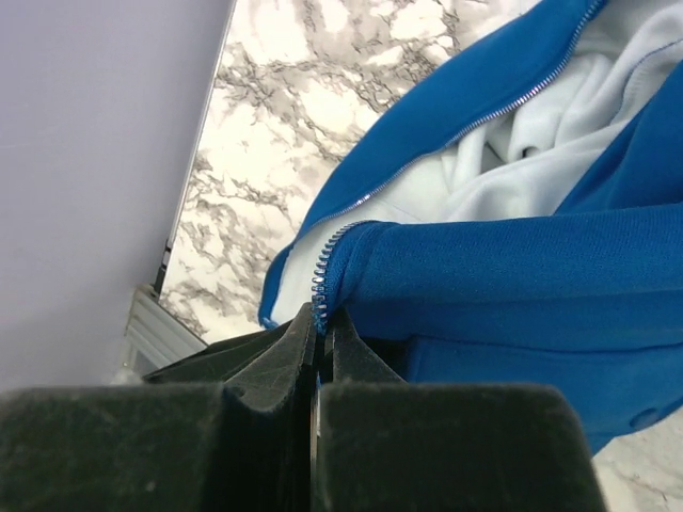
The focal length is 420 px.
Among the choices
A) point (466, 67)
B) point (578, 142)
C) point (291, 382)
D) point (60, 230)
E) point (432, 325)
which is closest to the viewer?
point (291, 382)

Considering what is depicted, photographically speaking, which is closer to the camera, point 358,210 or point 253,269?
point 358,210

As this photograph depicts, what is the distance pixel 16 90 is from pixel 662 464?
68.7cm

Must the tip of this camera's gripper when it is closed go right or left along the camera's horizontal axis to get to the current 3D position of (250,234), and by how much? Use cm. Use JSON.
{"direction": "left", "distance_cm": 11.4}

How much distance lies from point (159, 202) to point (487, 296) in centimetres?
59.4

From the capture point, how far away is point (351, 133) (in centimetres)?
44.7

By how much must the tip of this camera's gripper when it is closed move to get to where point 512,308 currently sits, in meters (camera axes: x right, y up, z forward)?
(0.070, 0.000, 0.011)

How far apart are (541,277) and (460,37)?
33.1 centimetres

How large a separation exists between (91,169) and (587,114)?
1.794ft

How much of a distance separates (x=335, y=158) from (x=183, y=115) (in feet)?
0.90

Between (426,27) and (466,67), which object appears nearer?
(466,67)

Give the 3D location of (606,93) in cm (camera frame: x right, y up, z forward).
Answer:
(16.4, 10.4, 26.0)

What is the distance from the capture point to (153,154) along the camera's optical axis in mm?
584

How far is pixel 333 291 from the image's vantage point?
0.13 m

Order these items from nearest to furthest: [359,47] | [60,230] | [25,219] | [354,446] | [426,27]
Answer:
[354,446] < [426,27] < [359,47] < [25,219] < [60,230]

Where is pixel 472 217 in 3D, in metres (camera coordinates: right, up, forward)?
(0.089, 0.029, 0.292)

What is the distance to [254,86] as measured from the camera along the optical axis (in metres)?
0.52

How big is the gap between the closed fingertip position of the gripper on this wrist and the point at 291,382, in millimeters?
70

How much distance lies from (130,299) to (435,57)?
1.863 feet

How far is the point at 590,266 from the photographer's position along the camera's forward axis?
0.13 metres

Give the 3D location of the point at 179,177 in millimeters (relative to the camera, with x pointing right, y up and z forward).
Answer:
(-249, 123, 629)

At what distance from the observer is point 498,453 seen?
0.098 ft

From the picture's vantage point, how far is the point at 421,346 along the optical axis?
169mm

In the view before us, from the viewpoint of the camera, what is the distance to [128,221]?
599 millimetres

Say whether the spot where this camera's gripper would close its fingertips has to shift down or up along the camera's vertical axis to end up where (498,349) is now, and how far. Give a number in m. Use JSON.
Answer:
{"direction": "down", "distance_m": 0.019}

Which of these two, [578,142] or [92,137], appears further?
[92,137]

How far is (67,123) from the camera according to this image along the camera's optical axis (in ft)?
1.59
